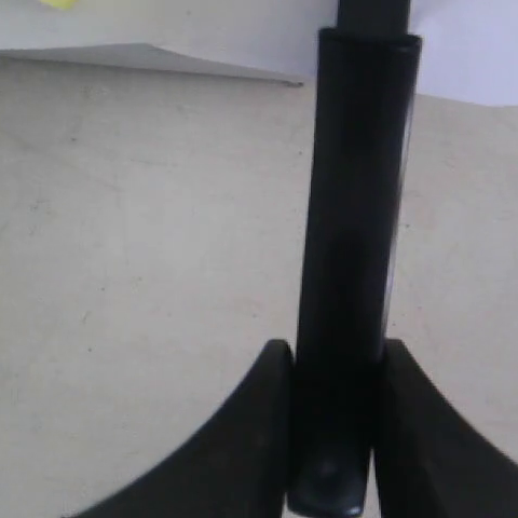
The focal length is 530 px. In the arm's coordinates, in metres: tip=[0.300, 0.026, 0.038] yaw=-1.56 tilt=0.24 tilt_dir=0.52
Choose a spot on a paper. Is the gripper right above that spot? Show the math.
Paper: at (459, 54)
Spot straight below the gripper: (332, 380)
Offset right in the picture ≈ 0.027 m
Offset up in the picture ≈ 0.076 m
Picture right, in the arm's axes = (cos(yaw), sin(yaw)) = (cos(-1.56), sin(-1.56)) = (0.011, -1.000)
Picture up, in the arm's axes = (-sin(yaw), cos(yaw)) = (1.000, 0.011)
Move = offset right × picture right + offset up × picture up = 0.027 × (0.011, -1.000) + 0.076 × (1.000, 0.011) = (0.076, -0.026) m
Goal = tip + move = (0.300, 0.026) + (0.076, -0.026) = (0.376, 0.000) m
Distance to move = √(0.076² + (-0.026)²) = 0.080 m
Lined up (within 0.02 m)? 0.080 ≥ 0.02, so no
